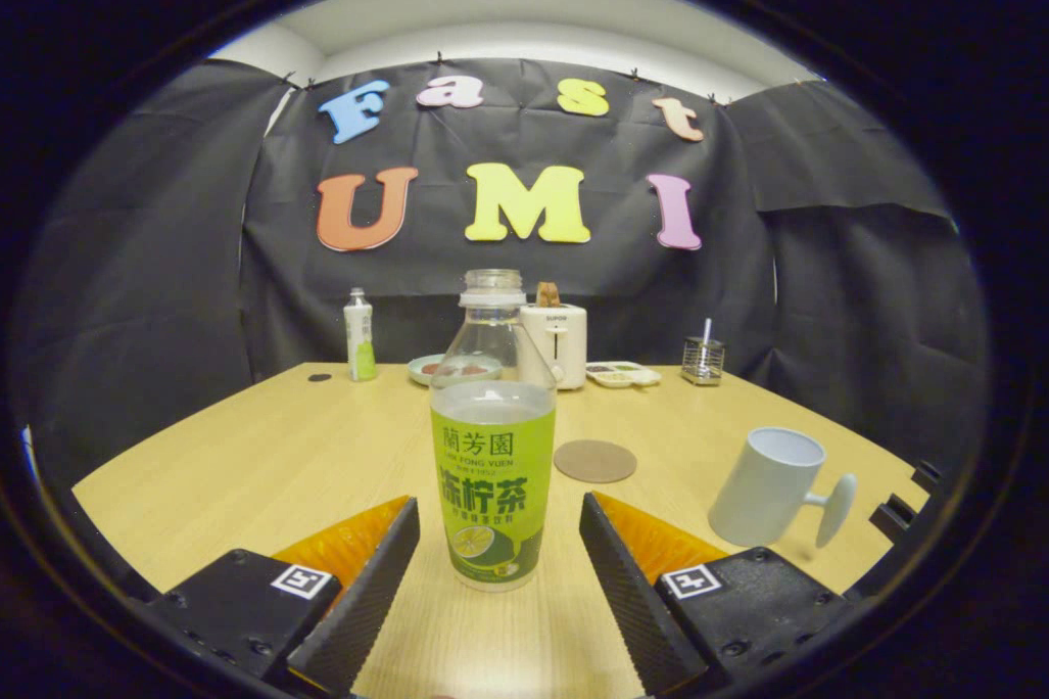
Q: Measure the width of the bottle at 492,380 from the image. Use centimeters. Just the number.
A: 5.2
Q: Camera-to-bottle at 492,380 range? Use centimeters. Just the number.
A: 13.5
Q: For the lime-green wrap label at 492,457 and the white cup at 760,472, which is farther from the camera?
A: white cup
